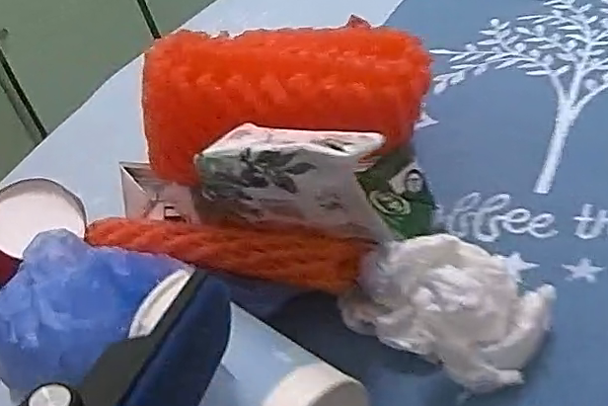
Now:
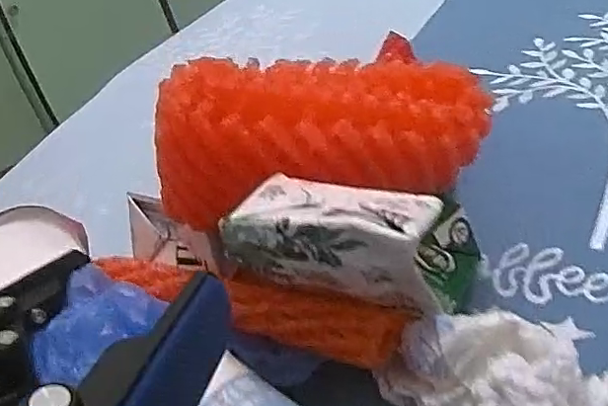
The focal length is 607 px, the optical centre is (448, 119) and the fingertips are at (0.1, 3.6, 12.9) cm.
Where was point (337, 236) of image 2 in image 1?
[291, 160]
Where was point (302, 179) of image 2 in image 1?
[267, 126]
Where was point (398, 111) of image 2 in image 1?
[346, 65]
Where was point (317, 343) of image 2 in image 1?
[282, 271]
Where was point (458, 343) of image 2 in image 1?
[404, 261]
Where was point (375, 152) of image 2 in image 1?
[328, 101]
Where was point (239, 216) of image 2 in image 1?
[210, 151]
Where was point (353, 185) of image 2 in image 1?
[310, 128]
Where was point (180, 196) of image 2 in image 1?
[164, 152]
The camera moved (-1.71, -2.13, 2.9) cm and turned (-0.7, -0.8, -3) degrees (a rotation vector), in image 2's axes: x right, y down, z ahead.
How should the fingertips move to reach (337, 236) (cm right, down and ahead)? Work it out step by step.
Same point in image 1: (291, 160)
Lens distortion: small
Corrected for the turn = (291, 160) rotated by (0.7, 0.8, 3) degrees = (298, 144)
Shift in y = 144 - 236 = -92 px
Pixels from centre = 144 - 119 = 25 px
Depth = (focal length × move down - pixels from centre × move ahead) / shift = (607 × (-2.13) - 25 × 2.9) / (-92) = (-1292.91 - 72.5) / (-92) = -1365.41 / (-92) = 14.8 cm
Right of the camera = (x - centre x) × depth / focal length = (337 - 448) × 14.8 / 607 = -2.7 cm
Down from the camera = (y - centre y) × depth / focal length = (236 - 119) × 14.8 / 607 = 2.9 cm
Offset = (right, down, depth) - fingertips = (-2.7, 2.9, 14.8) - (0.1, 3.6, 12.9) = (-2.8, -0.7, 1.9) cm
Between the fingers? no
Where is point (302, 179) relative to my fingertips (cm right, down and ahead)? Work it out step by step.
Same point in image 1: (267, 126)
Lens distortion: small
Corrected for the turn = (267, 126) rotated by (0.7, 0.8, 3) degrees = (276, 109)
Shift in y = 109 - 179 = -70 px
Pixels from centre = 109 - 119 = -10 px
Depth = (focal length × move down - pixels from centre × move ahead) / shift = (607 × (-2.13) - (-10) × 2.9) / (-70) = (-1292.91 - (-29)) / (-70) = -1263.91 / (-70) = 18.1 cm
Right of the camera = (x - centre x) × depth / focal length = (302 - 448) × 18.1 / 607 = -4.4 cm
Down from the camera = (y - centre y) × depth / focal length = (179 - 119) × 18.1 / 607 = 1.8 cm
Offset = (right, down, depth) - fingertips = (-4.4, 1.8, 18.1) - (0.1, 3.6, 12.9) = (-4.5, -1.8, 5.2) cm
Between the fingers? no
